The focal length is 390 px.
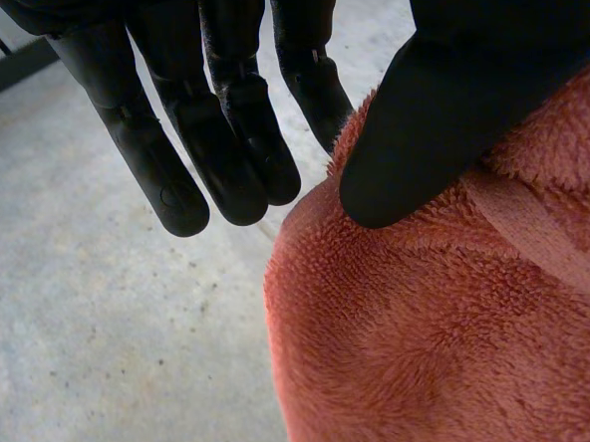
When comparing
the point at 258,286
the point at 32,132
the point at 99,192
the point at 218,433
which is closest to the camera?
the point at 218,433

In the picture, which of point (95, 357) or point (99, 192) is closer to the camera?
point (95, 357)

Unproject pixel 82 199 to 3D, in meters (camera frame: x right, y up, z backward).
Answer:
(-0.457, 0.046, -0.829)

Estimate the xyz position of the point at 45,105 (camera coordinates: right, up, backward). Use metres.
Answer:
(-0.692, 0.322, -1.070)

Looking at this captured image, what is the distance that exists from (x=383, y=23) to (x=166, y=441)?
1013 mm

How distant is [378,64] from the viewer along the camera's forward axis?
0.909m

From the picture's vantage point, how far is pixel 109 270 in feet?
2.333

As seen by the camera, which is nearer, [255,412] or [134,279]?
[255,412]

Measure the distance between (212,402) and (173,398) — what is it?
0.061 meters

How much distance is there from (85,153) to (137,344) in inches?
20.76

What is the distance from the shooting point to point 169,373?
582mm

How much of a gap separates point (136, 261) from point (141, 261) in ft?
0.034

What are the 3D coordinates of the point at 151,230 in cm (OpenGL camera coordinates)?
(-27.5, -1.8, -74.7)

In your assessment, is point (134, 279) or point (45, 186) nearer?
point (134, 279)

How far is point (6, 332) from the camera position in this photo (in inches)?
26.43

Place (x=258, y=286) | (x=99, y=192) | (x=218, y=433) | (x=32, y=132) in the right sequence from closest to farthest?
(x=218, y=433) < (x=258, y=286) < (x=99, y=192) < (x=32, y=132)

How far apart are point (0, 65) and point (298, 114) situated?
0.898 metres

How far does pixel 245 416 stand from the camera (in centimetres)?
53.1

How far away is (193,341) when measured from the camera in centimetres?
60.4

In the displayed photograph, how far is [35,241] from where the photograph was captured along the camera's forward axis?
0.784 metres

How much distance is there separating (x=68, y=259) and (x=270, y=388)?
0.477 m

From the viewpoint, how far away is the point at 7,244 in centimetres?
79.2

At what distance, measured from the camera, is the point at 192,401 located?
0.554 m
